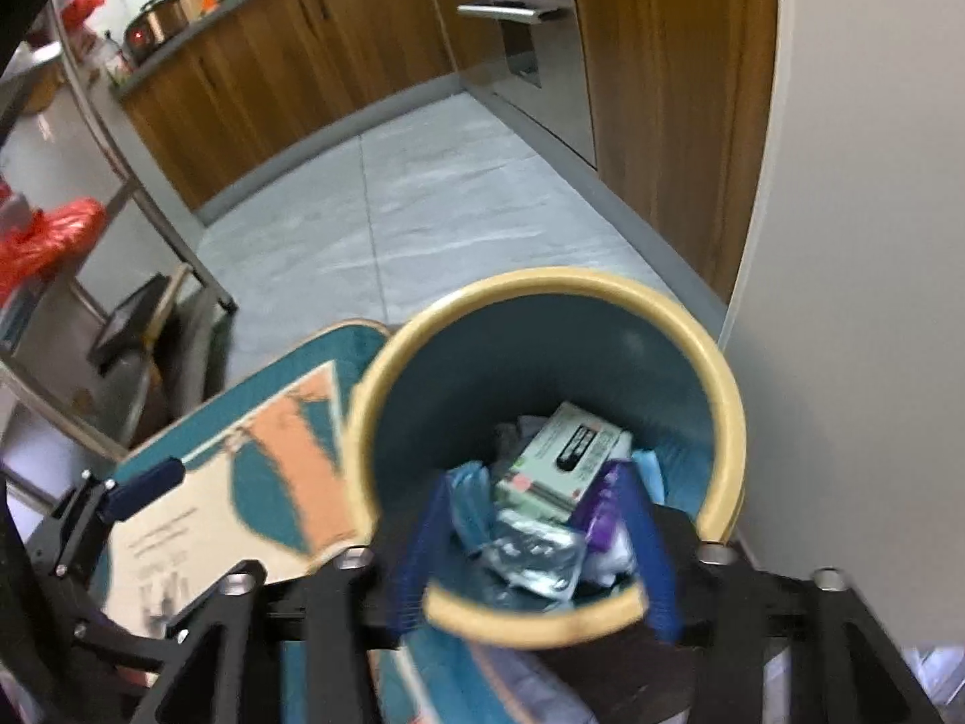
The width across the green-and-white box works out to 0.070 metres.
The estimated distance from the purple packet at x=597, y=514 to the green-and-white box at x=560, y=463 is 0.061 metres.
